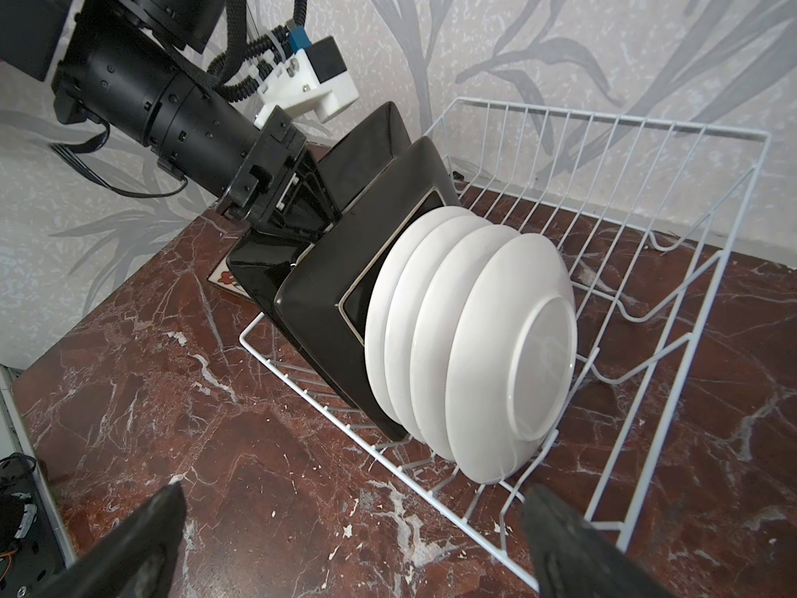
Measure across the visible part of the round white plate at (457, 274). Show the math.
Actual size: about 15.9 cm
Edges: (422, 433), (482, 227)
Apparent size = sqrt((482 - 422)^2 + (433 - 227)^2) = 215 px
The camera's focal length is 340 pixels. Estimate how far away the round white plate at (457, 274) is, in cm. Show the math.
Depth = focal length * actual size / apparent size = 340 * 15.9 / 215 = 25.1 cm
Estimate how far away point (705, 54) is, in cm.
34.1
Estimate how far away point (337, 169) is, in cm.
30.7
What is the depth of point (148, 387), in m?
0.502
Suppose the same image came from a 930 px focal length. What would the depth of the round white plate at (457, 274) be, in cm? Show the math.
Depth = focal length * actual size / apparent size = 930 * 15.9 / 215 = 68.8 cm
